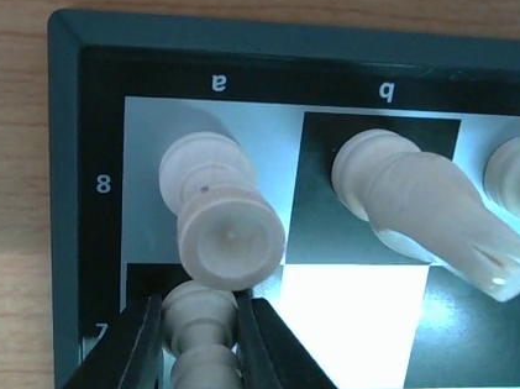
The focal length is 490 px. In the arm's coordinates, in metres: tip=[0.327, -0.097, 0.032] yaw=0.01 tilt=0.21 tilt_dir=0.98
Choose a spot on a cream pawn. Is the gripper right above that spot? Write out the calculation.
Cream pawn: pixel (204, 356)
Spot straight below the gripper: (200, 328)
Gap right in the image ≈ -0.001 m
Gap up in the image ≈ 0.003 m
Image right, in the arm's axes = (cos(yaw), sin(yaw)) = (cos(0.01), sin(0.01)) = (1.000, 0.010)
Image up, in the arm's axes = (-sin(yaw), cos(yaw)) = (-0.010, 1.000)
Move = gap right × image right + gap up × image up = -0.001 × (1.000, 0.010) + 0.003 × (-0.010, 1.000) = (-0.001, 0.003) m
Target = tip + move = (0.327, -0.097) + (-0.001, 0.003) = (0.326, -0.094) m
Length of the move = √((-0.001)² + 0.003²) = 0.003 m
Lined up (within 0.02 m)? 0.003 < 0.02, so yes
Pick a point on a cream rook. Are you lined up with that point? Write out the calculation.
Cream rook: pixel (220, 208)
Spot straight below the gripper: (200, 328)
Gap right in the image ≈ -0.001 m
Gap up in the image ≈ 0.036 m
Image right, in the arm's axes = (cos(yaw), sin(yaw)) = (cos(0.01), sin(0.01)) = (1.000, 0.010)
Image up, in the arm's axes = (-sin(yaw), cos(yaw)) = (-0.010, 1.000)
Move = gap right × image right + gap up × image up = -0.001 × (1.000, 0.010) + 0.036 × (-0.010, 1.000) = (-0.001, 0.036) m
Target = tip + move = (0.327, -0.097) + (-0.001, 0.036) = (0.326, -0.061) m
Length of the move = √((-0.001)² + 0.036²) = 0.036 m
Lined up (within 0.02 m)? 0.036 ≥ 0.02, so no
